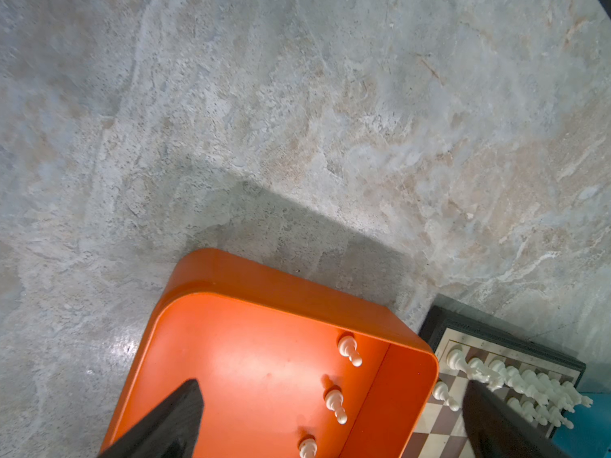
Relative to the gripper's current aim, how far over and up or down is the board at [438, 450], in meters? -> 0.114 right, 0.228 down
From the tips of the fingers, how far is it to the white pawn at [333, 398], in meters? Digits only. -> 0.154
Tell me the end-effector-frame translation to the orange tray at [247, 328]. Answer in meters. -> 0.059 left, 0.054 down, 0.086 forward
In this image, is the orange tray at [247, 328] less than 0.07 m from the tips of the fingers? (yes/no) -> No.
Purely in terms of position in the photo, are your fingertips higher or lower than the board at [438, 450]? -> Higher.
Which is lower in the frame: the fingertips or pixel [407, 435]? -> Pixel [407, 435].
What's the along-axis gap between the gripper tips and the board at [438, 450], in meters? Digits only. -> 0.098
